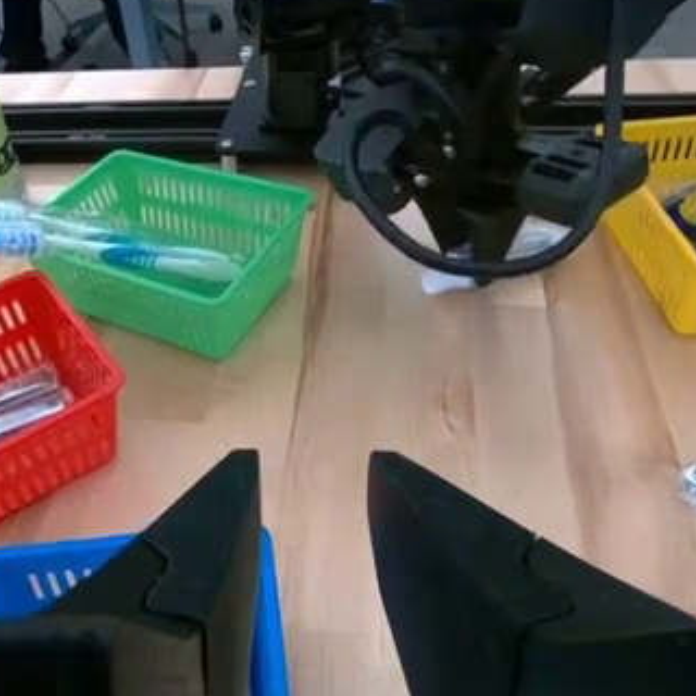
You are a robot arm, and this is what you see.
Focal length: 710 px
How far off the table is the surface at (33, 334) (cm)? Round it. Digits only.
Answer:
2
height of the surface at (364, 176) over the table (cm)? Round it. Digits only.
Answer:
11
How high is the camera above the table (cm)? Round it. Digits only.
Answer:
28
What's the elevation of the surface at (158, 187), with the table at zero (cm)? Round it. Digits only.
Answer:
4
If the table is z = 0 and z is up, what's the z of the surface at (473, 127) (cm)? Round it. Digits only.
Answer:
12
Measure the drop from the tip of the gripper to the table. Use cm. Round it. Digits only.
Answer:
19
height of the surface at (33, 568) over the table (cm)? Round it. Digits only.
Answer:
5
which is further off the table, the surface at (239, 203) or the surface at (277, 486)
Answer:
surface at (239, 203)
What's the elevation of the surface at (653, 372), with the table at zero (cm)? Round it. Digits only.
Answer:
0
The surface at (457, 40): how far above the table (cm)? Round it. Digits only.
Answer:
15
